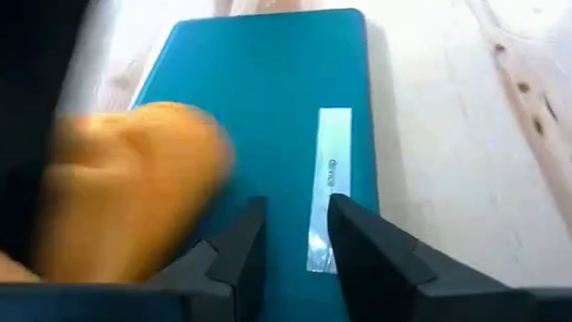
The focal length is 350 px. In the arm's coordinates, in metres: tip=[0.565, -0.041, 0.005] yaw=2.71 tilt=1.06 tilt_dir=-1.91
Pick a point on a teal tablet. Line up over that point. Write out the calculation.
Teal tablet: pixel (274, 97)
Where the gripper would land: (299, 221)
Gap right in the image ~ -0.006 m
Gap up in the image ~ 0.058 m
Image right, in the arm's axes = (cos(yaw), sin(yaw)) = (cos(2.71), sin(2.71)) = (-0.908, 0.418)
Image up, in the arm's axes = (-sin(yaw), cos(yaw)) = (-0.418, -0.908)
Move = gap right * image right + gap up * image up = -0.006 * (-0.908, 0.418) + 0.058 * (-0.418, -0.908) = (-0.019, -0.055) m
Goal = tip + move = (0.565, -0.041) + (-0.019, -0.055) = (0.546, -0.096) m
Length of the move = sqrt((-0.019)**2 + (-0.055)**2) = 0.058 m
Lined up before the move (within 0.02 m)? 0.058 >= 0.02, so no
